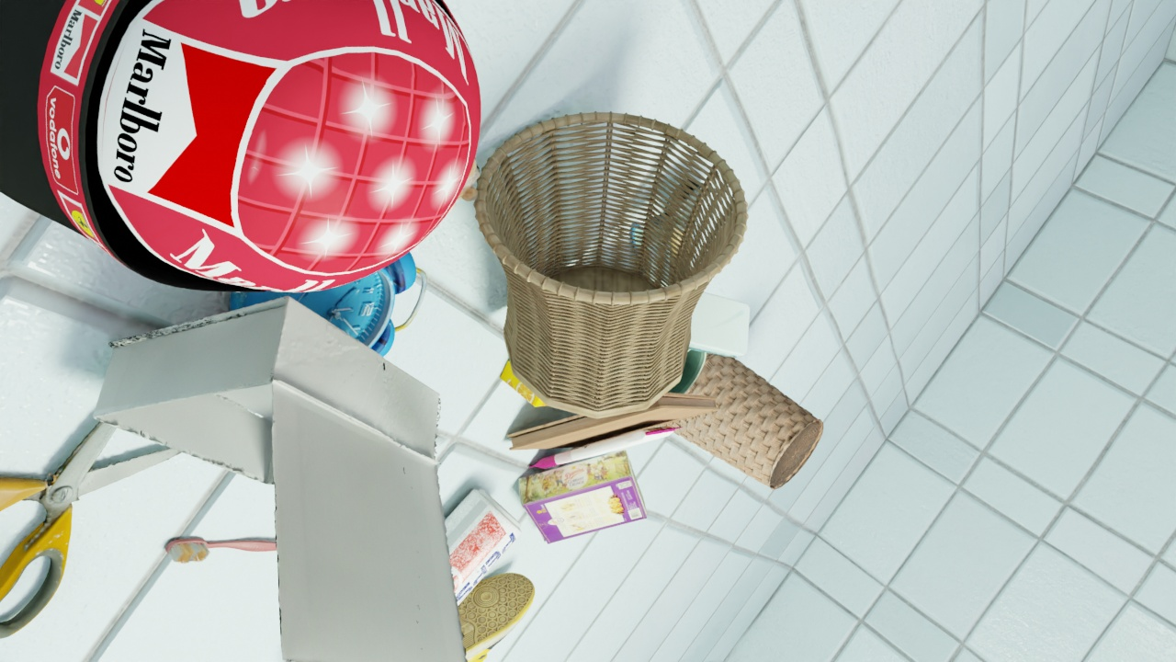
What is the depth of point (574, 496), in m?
1.099
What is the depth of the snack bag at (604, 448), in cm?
105.0
